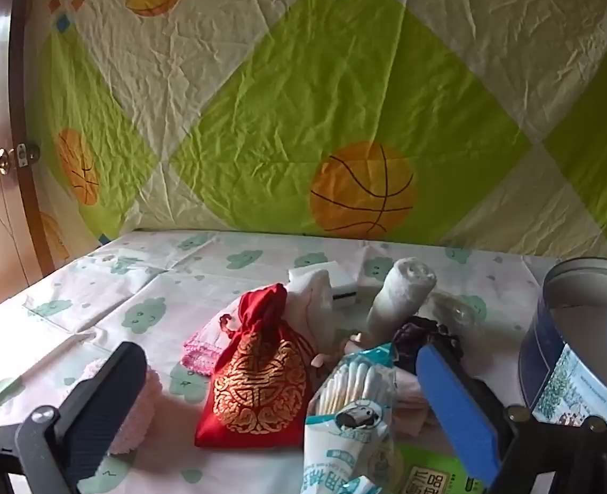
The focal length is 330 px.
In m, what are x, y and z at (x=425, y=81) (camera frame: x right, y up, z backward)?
(0.156, 0.205, -0.352)

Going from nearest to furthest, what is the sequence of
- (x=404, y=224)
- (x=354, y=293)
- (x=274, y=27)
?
(x=354, y=293), (x=274, y=27), (x=404, y=224)

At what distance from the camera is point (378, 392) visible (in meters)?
0.16

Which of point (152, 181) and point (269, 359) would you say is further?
point (152, 181)

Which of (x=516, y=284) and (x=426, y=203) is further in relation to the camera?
(x=426, y=203)

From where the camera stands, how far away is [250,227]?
0.52 metres

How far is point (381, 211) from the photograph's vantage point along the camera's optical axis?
0.45m

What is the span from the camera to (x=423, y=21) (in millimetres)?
320

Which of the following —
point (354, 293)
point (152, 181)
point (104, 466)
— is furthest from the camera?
point (152, 181)

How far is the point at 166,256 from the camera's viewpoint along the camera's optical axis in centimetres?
47.4

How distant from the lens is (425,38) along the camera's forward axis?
32.8cm

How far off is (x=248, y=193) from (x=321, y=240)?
0.425 feet

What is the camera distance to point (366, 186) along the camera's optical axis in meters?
0.43

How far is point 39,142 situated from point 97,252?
35.9 cm

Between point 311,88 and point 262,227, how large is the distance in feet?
0.74

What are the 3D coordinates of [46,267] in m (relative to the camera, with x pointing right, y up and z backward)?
(-0.640, -0.050, -0.629)

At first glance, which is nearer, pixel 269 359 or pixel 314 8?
pixel 269 359

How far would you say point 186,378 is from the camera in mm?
234

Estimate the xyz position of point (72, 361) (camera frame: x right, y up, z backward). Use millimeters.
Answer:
(-217, -109, -238)

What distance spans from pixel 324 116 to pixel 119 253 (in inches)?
15.51

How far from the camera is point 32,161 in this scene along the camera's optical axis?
56.0 cm

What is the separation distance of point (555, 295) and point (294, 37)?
43.4 centimetres

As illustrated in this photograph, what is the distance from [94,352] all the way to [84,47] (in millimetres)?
566
